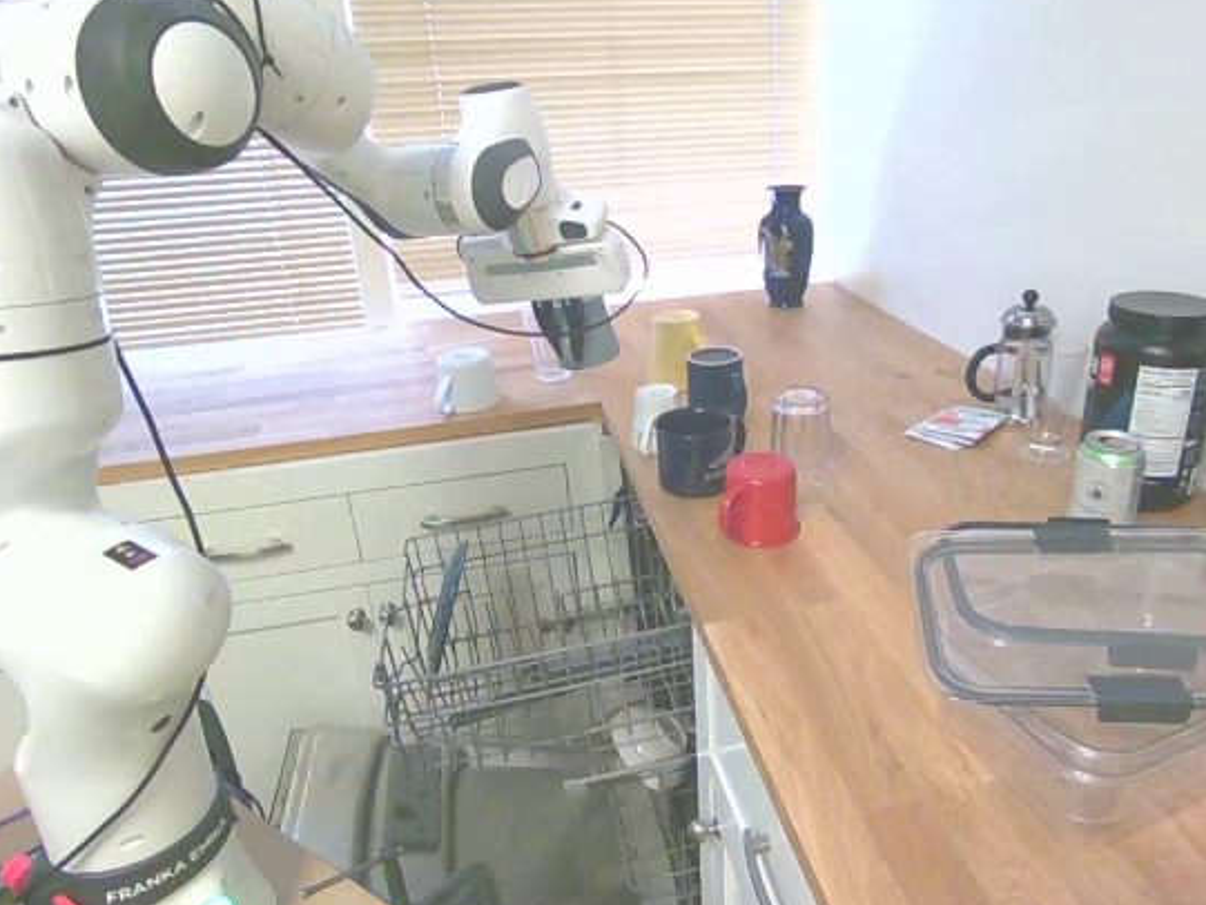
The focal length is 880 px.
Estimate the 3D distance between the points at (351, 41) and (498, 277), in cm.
40.0
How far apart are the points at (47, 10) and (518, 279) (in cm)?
58.2
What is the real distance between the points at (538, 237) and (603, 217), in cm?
7.7
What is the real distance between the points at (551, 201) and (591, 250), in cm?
7.0
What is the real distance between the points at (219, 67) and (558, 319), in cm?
60.7
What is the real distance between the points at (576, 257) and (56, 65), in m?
0.581
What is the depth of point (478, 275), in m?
1.054
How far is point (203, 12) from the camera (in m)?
0.507
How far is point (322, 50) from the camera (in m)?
0.641
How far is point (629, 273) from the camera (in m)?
1.034
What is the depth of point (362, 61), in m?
0.681
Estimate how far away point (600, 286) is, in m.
1.030
